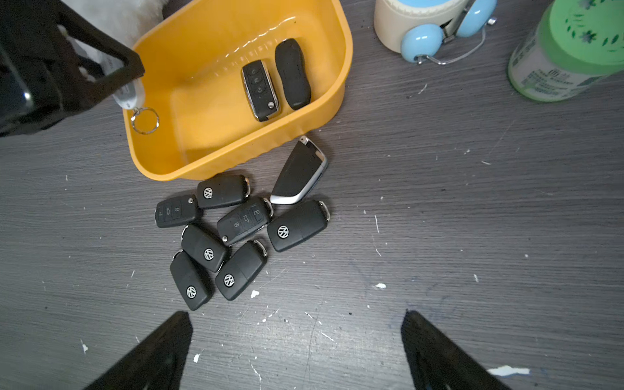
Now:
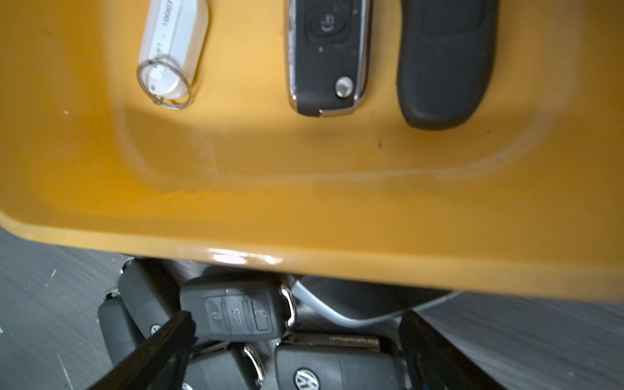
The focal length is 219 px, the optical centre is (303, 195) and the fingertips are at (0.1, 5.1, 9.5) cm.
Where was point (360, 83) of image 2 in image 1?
[276, 102]
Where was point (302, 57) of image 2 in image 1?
[254, 101]
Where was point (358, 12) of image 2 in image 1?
[268, 84]
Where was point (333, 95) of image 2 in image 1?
[269, 109]
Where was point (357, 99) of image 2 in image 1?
[276, 107]
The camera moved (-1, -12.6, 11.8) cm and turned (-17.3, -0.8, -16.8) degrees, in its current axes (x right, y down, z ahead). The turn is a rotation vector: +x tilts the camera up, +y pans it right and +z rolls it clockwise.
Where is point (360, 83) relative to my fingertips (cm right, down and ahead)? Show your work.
Same point in image 1: (276, 102)
Lens distortion: small, but non-square pixels can throw off triangulation
Estimated depth ≈ 8.1 cm
Right of the camera ≈ 2.1 cm
Down from the camera ≈ -3.9 cm
From the fingertips = (right, down, depth) - fingertips = (2.1, -3.9, 8.1) - (0.1, 5.1, 9.5) = (2.0, -9.0, -1.4) cm
Between the fingers? no
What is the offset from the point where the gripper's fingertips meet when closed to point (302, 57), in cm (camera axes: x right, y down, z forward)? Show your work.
Same point in image 1: (254, 101)
Lens distortion: small, but non-square pixels can throw off triangulation
Estimated depth ≈ 8.4 cm
Right of the camera ≈ 0.0 cm
Down from the camera ≈ -5.0 cm
From the fingertips = (right, down, depth) - fingertips = (0.0, -5.0, 8.4) - (0.1, 5.1, 9.5) = (-0.1, -10.1, -1.1) cm
Between the fingers? no
